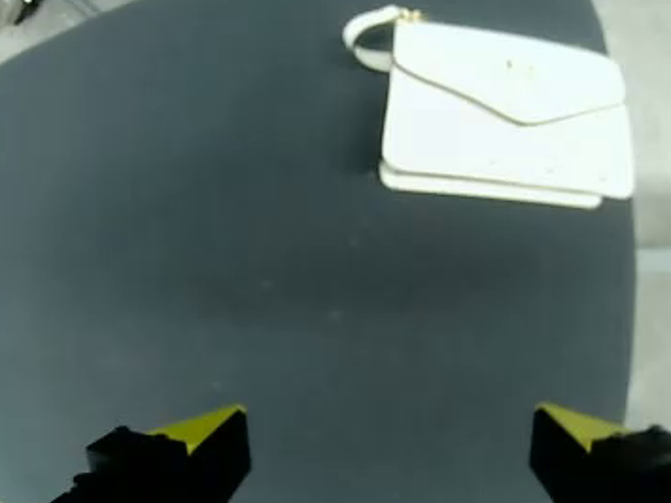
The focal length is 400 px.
Where along the depth axis is the point at 61,216, counting from the camera, in mm? Answer: Approximately 371 millimeters
The bag at 507,127 to the point at 426,216, how far, in mm? Answer: Approximately 100 millimeters
Is the bag at 507,127 farther from the camera than the point at 558,324? (yes/no) Answer: No
How far does the point at 327,227 lie from the point of view of this shot, in mm? Answer: Approximately 331 millimeters
Report the depth value at the point at 193,225. Report lengths in mm. Answer: Approximately 347 millimeters
What's the z-distance of the point at 433,328 from the camera, in mm? Answer: Approximately 317 millimeters
What distance is the point at 426,216 from the camera at, in mm? Answer: Approximately 321 millimeters
Tell me how far it is between the point at 327,227 and the point at 433,328. Report lengths in mm. Answer: Approximately 120 millimeters
